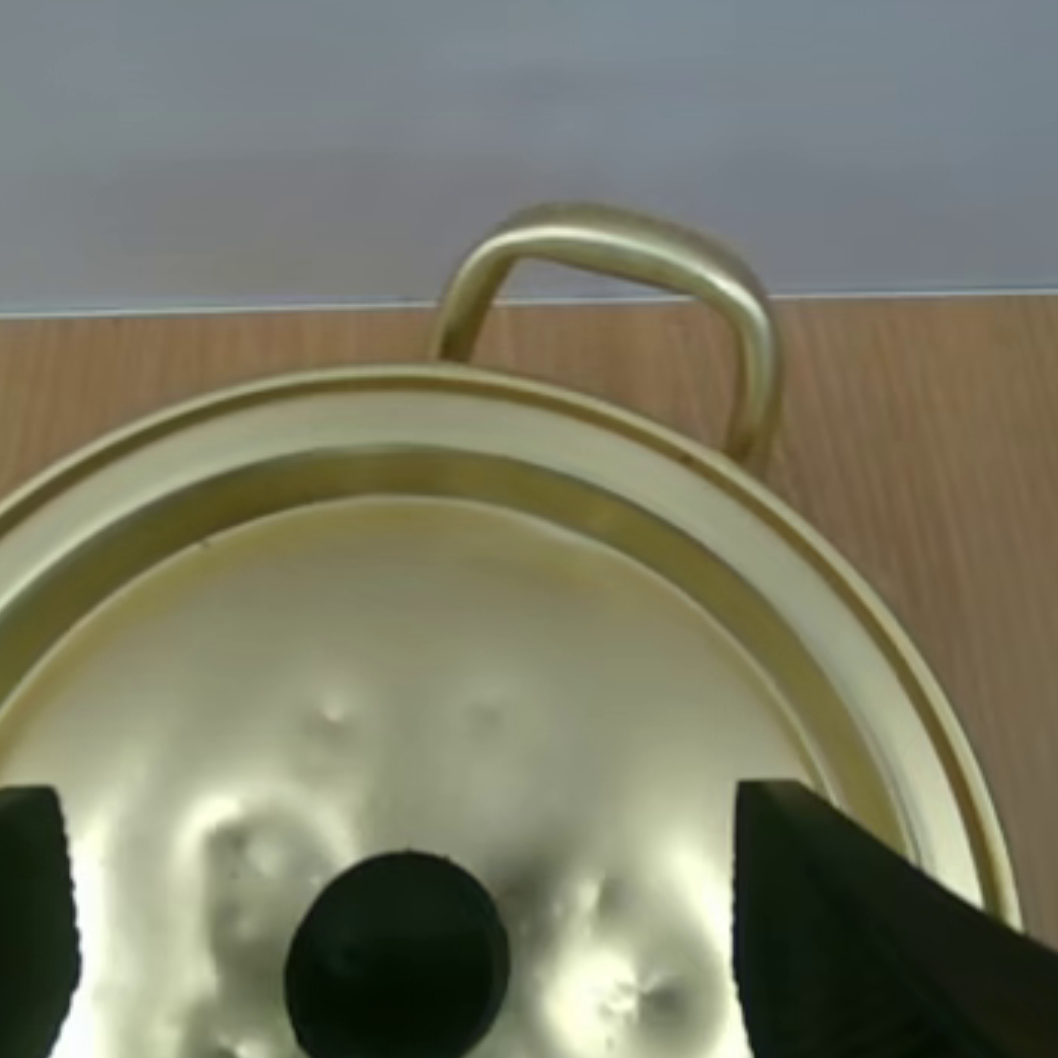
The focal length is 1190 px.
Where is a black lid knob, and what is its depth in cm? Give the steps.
Location: (402, 965)
Edges: (284, 969), (509, 969)
Apparent size = 509 − 284 = 225 px
Actual size ≈ 2.8 cm
Depth = focal length × actual size ÷ apparent size = 1190 × 2.8 ÷ 225 = 14.8 cm
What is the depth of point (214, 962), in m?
0.154
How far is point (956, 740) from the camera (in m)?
0.169
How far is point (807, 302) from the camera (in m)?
0.267
